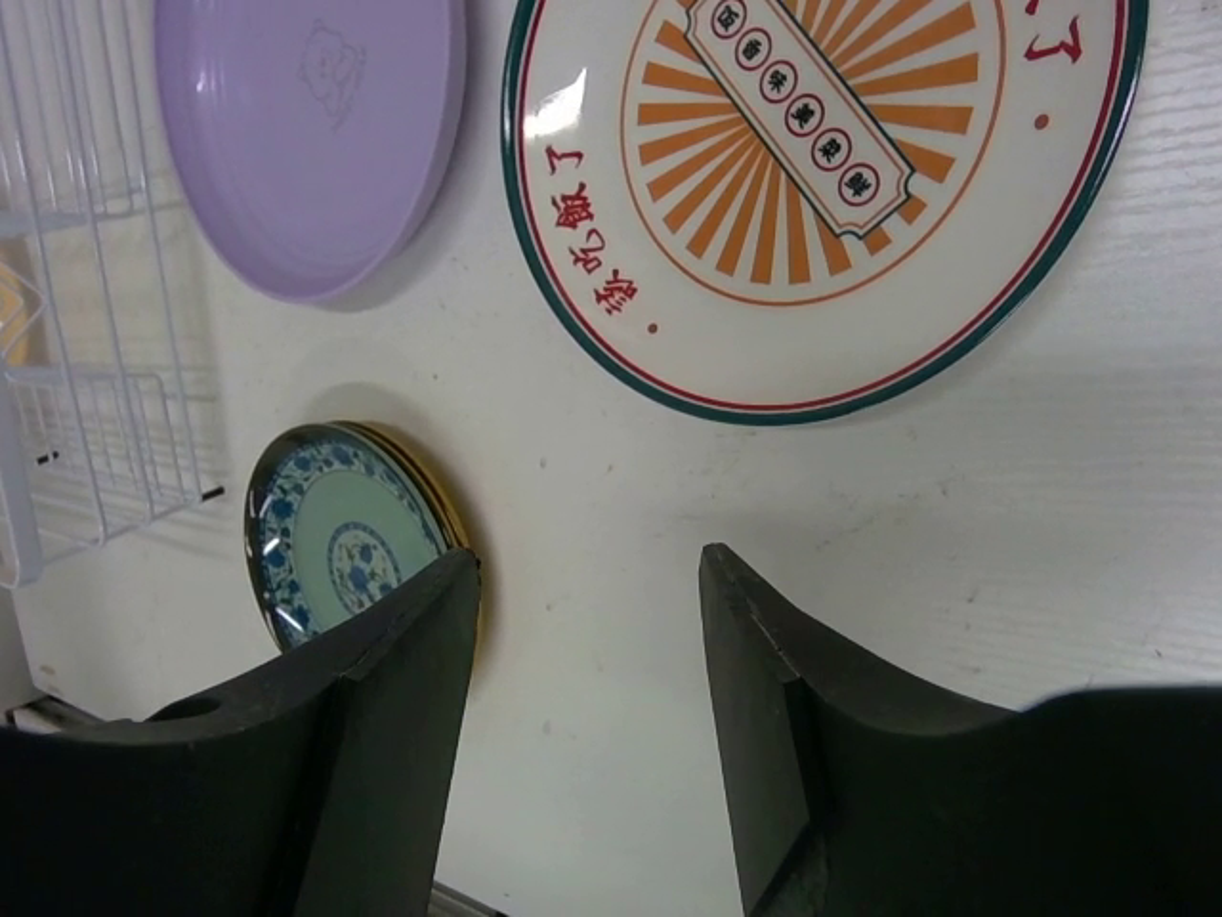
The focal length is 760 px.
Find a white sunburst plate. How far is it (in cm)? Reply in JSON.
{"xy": [783, 205], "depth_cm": 21.8}
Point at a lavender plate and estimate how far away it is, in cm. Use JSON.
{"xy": [312, 109], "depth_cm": 33.8}
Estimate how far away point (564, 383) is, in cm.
29.2
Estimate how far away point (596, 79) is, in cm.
24.0
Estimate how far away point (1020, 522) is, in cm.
21.4
